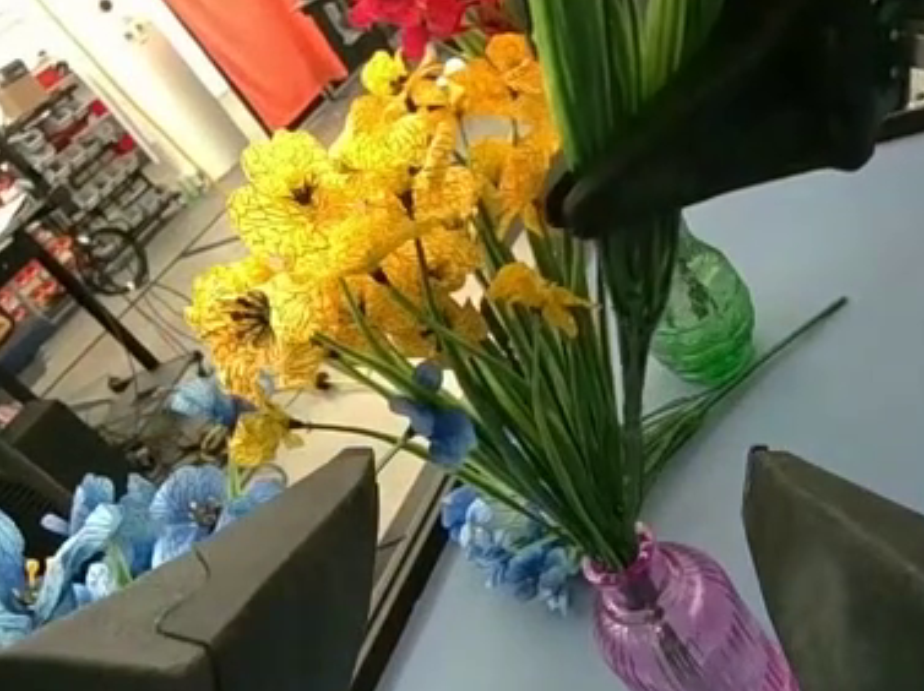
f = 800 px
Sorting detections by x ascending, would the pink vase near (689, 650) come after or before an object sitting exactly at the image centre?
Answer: after
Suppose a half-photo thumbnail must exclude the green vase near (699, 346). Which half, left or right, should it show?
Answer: left
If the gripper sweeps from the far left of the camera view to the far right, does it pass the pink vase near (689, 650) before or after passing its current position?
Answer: after
